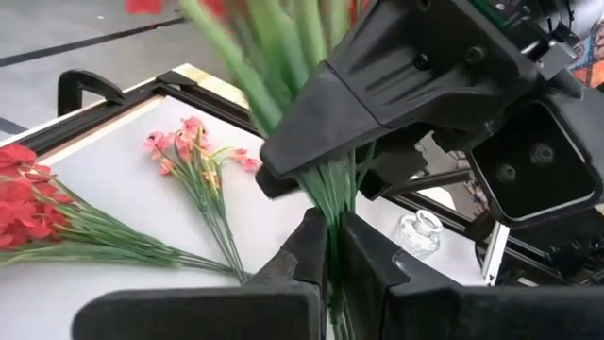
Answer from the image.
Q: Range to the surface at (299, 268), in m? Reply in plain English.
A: The estimated depth of the surface at (299, 268) from the camera is 0.065 m.
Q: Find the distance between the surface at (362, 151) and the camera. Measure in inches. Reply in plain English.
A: The surface at (362, 151) has a depth from the camera of 4.6 in.
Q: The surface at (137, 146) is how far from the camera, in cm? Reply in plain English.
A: The distance between the lens and the surface at (137, 146) is 46.3 cm.
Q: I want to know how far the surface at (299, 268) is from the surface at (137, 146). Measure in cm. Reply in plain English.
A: The real-world distance between the surface at (299, 268) and the surface at (137, 146) is approximately 47.6 cm.
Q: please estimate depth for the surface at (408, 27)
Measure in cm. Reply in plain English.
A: The surface at (408, 27) has a depth from the camera of 10.0 cm.
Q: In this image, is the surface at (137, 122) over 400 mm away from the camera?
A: yes
